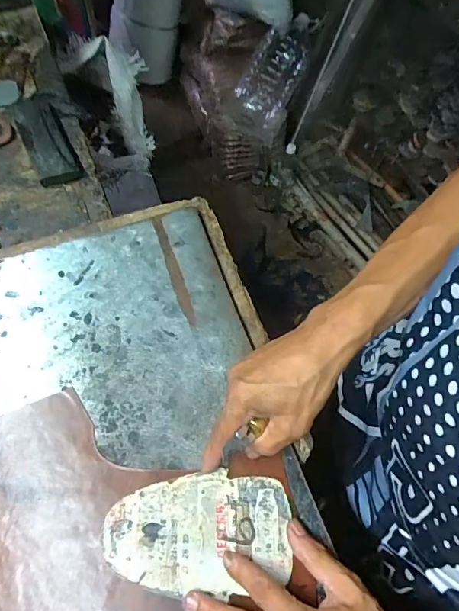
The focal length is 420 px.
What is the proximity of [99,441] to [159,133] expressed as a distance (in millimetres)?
1609

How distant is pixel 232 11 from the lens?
5.138 feet

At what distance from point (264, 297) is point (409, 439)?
1.167m

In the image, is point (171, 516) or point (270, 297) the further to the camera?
point (270, 297)

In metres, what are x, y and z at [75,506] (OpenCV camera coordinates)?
(-0.130, 0.169, 0.356)

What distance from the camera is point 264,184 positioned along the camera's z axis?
1.683 metres

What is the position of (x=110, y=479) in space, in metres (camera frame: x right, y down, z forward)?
(-0.103, 0.151, 0.369)

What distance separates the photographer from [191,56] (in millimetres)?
1875

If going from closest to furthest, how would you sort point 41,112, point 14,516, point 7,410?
1. point 14,516
2. point 7,410
3. point 41,112

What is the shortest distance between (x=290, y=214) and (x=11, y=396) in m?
1.437

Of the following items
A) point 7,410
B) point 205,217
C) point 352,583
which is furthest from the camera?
point 205,217

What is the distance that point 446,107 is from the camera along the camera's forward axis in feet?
4.180

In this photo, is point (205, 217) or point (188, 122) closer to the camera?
point (205, 217)

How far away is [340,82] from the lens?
155.0 cm

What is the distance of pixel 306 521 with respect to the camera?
0.360m

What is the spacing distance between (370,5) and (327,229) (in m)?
0.729

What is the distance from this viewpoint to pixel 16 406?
393 millimetres

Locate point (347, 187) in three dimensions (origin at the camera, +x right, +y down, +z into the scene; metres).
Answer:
(0.461, -0.463, 1.665)

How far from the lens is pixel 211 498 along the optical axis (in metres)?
0.365

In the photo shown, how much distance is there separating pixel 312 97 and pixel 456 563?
1.627 m

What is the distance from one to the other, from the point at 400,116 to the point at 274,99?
0.473 m

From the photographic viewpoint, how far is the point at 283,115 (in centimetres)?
161.1
